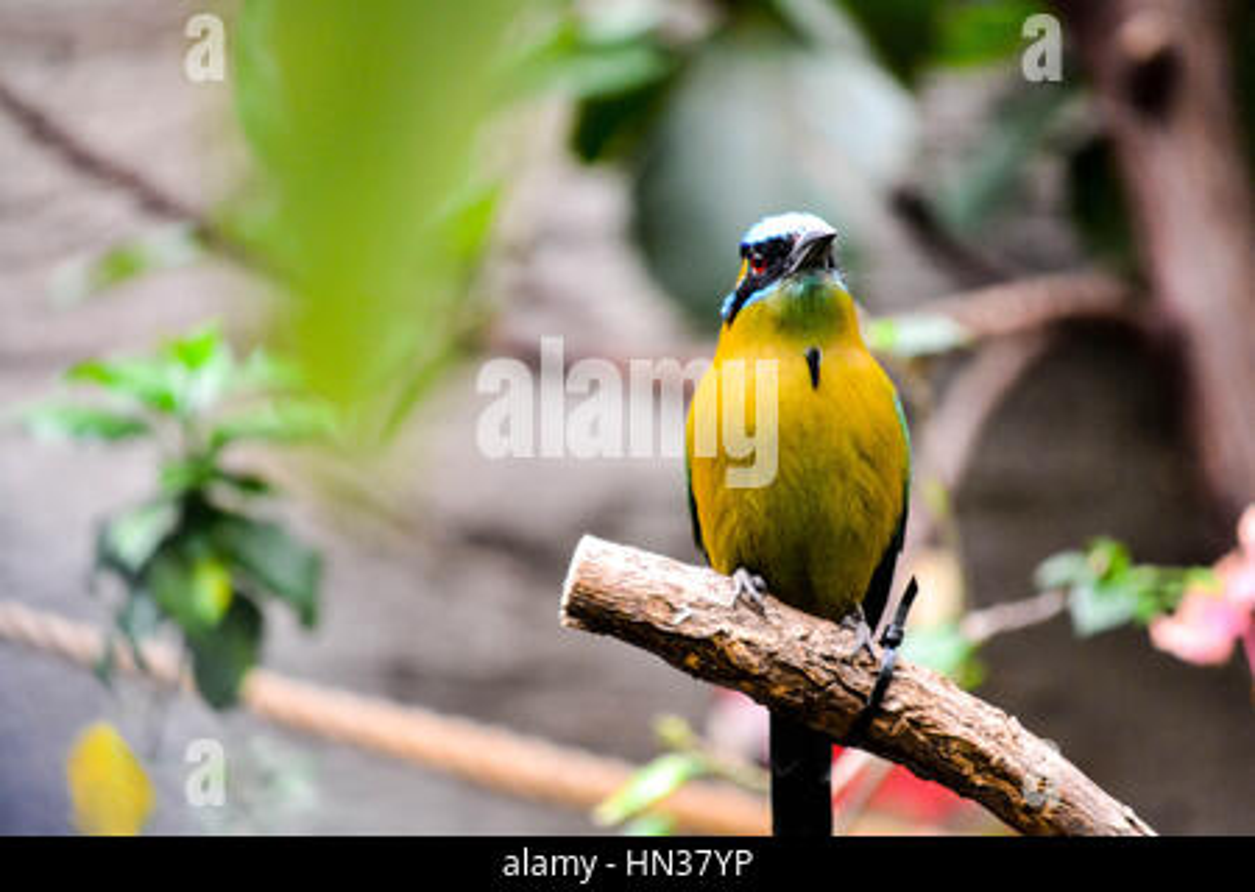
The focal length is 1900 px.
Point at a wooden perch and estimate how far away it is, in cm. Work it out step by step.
Location: (835, 687)
Edge pixels: (573, 564), (1153, 832)
Span in pixels = sqrt((1153 - 573)^2 + (832 - 564)^2) = 639 px
Physical span ≈ 23.0 cm
Depth = focal length * physical span / span in pixels = 1900 * 23.0 / 639 = 68.4 cm
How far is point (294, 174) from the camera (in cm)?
32.8
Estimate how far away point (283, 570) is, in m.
0.954
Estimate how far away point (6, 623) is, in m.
1.018
